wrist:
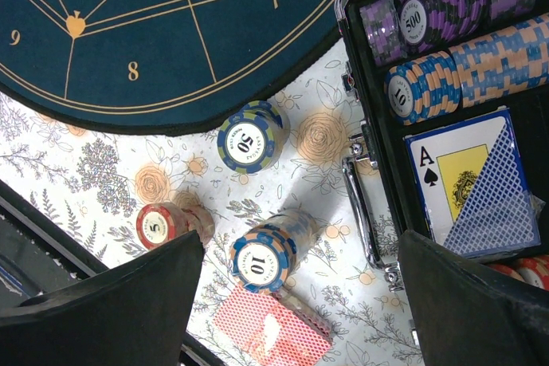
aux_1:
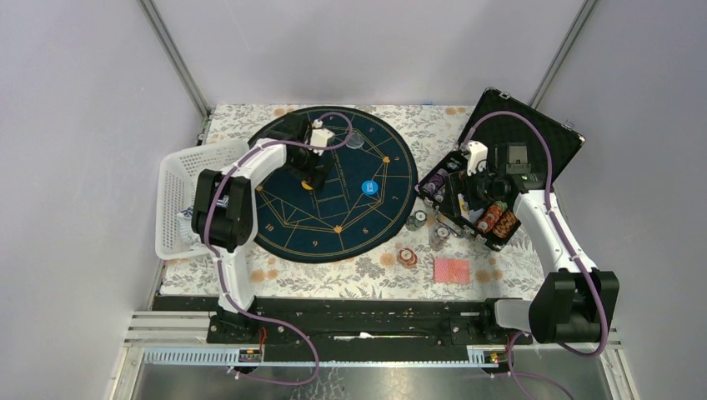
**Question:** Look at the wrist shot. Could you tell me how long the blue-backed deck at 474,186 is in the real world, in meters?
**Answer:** 0.090

